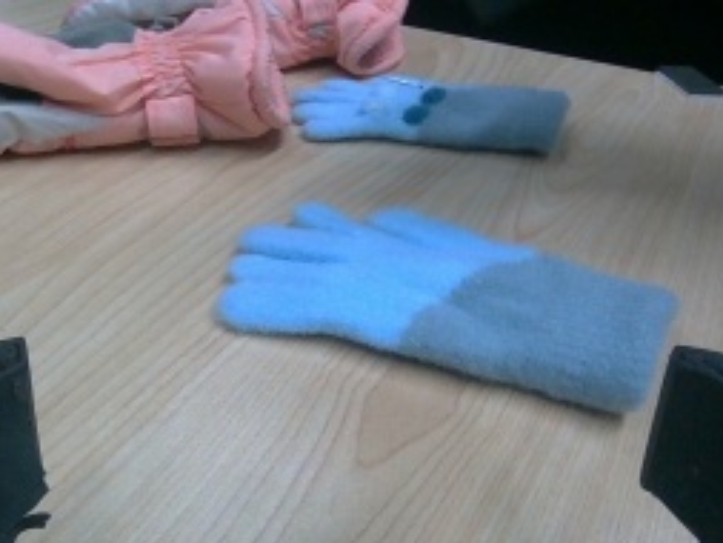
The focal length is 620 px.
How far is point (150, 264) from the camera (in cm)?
22.0
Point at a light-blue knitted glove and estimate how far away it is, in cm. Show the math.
Location: (461, 301)
Edges: (242, 252), (660, 344)
Span in pixels = √((660 − 242)² + (344 − 252)²) = 428 px
Physical span ≈ 13.0 cm
Depth = focal length × physical span ÷ span in pixels = 620 × 13.0 ÷ 428 = 18.8 cm
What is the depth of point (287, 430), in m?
0.164
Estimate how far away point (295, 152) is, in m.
0.289
